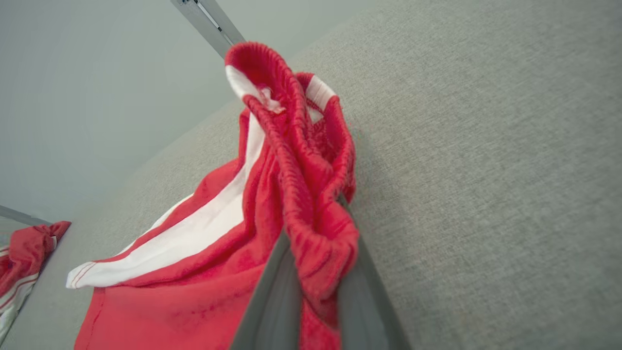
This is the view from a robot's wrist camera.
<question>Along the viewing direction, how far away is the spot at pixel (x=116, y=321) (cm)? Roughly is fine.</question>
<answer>18 centimeters</answer>
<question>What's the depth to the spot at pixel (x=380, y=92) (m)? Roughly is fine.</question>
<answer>0.18 meters</answer>
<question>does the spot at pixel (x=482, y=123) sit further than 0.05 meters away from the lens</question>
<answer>yes</answer>
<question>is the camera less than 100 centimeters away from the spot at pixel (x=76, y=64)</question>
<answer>yes</answer>
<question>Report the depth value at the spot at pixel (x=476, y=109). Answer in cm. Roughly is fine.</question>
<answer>14 centimeters</answer>
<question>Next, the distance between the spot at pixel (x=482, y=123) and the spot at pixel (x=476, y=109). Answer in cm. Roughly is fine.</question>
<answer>1 centimeter</answer>
